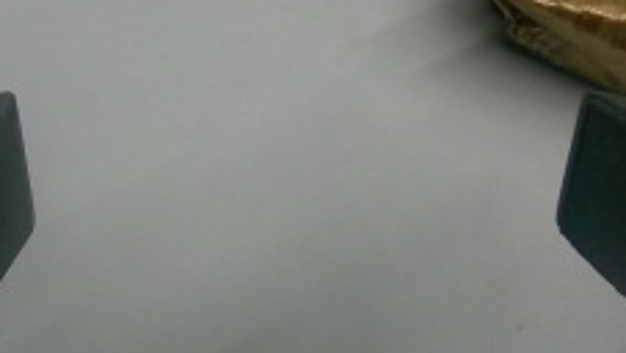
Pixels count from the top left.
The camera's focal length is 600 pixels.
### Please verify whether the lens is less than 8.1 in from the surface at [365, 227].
Yep

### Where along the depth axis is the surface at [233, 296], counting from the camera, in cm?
Maybe 13.3 cm.

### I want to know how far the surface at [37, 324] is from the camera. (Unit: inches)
4.9 in or so.

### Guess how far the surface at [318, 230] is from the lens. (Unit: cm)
It's roughly 14.5 cm from the lens.

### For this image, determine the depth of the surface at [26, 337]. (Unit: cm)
The depth is 12.3 cm.

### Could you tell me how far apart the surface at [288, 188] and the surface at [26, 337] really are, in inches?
I'd say 2.7 in.

